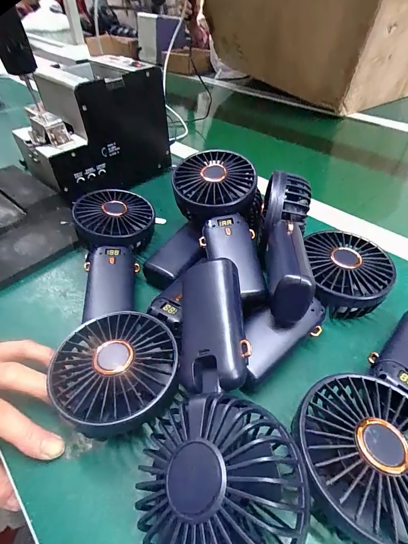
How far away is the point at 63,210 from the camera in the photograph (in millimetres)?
407

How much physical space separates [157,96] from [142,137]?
0.067 metres

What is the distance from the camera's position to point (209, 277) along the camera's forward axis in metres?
0.240

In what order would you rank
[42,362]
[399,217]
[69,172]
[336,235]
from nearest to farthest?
[42,362], [336,235], [69,172], [399,217]

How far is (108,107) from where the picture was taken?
42.7cm

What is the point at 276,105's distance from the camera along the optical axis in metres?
1.066

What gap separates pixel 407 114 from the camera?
1136 mm

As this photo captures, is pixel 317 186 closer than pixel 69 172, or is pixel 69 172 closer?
pixel 69 172

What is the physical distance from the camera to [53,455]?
20.2 cm

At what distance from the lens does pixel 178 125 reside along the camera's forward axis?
30.80 inches

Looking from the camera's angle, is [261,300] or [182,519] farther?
[261,300]

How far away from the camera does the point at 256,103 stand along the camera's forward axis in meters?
1.126

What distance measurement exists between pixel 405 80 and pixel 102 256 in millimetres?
1079

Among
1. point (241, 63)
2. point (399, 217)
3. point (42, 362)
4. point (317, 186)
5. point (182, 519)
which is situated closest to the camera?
point (182, 519)

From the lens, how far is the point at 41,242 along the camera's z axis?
0.366m

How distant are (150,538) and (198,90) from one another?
178.5 centimetres

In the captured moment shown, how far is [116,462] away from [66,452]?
36 millimetres

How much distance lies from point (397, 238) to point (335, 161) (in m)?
0.273

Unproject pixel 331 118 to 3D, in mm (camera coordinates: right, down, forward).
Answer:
(363, -439, 868)

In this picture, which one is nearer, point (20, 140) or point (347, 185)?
point (20, 140)

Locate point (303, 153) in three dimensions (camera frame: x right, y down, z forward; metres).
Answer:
(0.209, -0.249, 0.638)

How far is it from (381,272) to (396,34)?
2.694ft

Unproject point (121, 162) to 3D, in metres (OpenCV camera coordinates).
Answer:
(-0.124, -0.164, 0.456)
